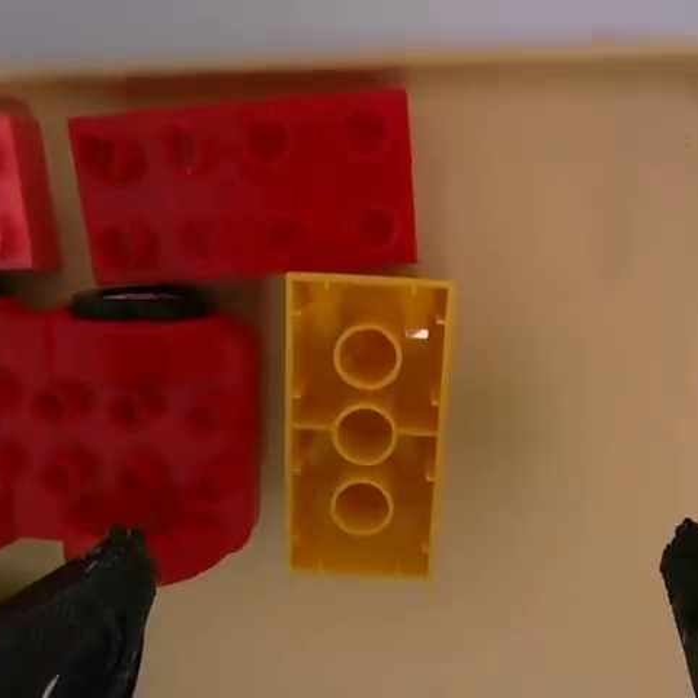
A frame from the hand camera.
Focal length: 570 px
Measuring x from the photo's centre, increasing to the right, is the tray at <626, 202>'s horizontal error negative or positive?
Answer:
Positive.
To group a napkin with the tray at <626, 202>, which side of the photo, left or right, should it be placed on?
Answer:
Right.
